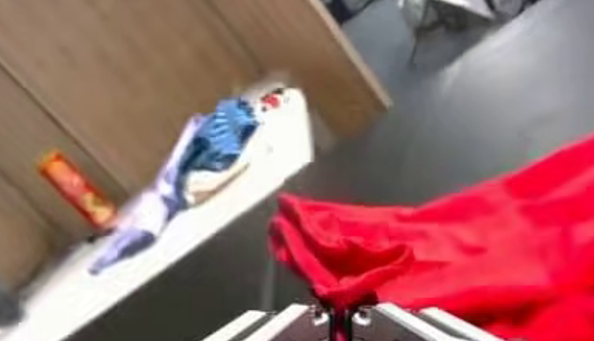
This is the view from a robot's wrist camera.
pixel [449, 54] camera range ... 300.6 centimetres
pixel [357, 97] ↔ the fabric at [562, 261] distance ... 83.3 centimetres
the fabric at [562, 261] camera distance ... 24.4 centimetres
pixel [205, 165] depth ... 81.6 centimetres
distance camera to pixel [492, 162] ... 36.5 centimetres
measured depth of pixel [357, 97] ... 105.4 centimetres
